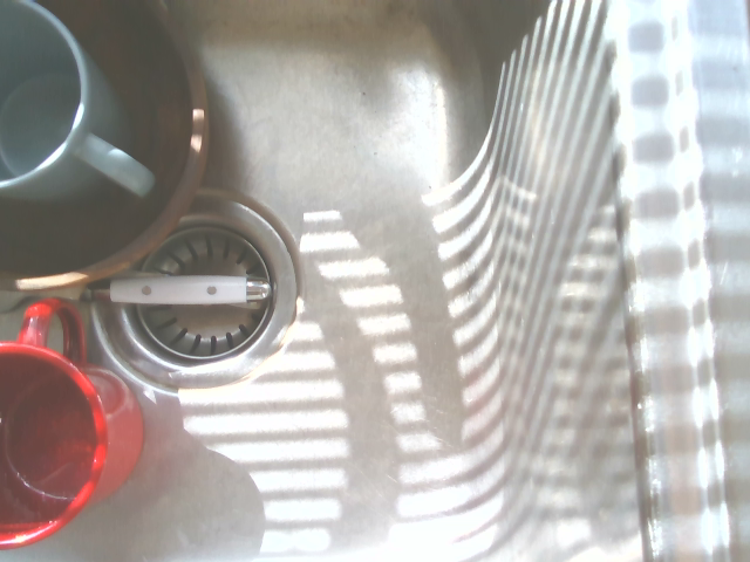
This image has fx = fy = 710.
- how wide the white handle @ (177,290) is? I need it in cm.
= 1.6
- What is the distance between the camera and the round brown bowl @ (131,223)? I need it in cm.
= 37.3
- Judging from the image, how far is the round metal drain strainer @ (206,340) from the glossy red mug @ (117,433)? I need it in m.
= 0.095
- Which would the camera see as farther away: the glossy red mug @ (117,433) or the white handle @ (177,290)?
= white handle
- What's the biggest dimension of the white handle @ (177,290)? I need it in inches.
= 3.4
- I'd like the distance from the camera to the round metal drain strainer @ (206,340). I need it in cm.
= 42.3
